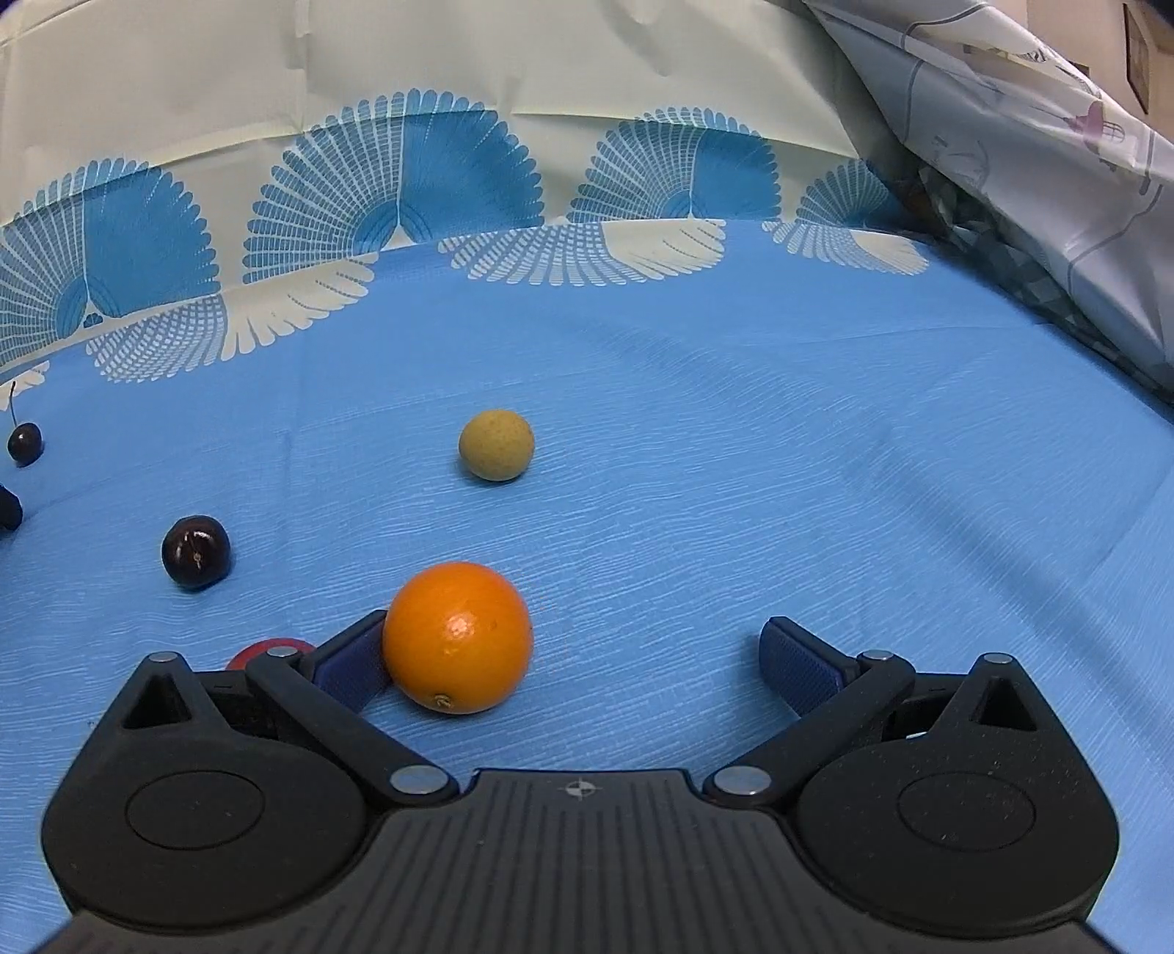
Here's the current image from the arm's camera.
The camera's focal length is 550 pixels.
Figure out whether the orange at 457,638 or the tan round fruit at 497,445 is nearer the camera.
orange

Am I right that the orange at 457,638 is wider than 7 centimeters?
No.

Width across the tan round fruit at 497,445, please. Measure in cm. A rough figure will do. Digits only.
3

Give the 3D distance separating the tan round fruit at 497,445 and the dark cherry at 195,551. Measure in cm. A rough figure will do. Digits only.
11

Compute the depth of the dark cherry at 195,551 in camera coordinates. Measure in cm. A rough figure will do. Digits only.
15

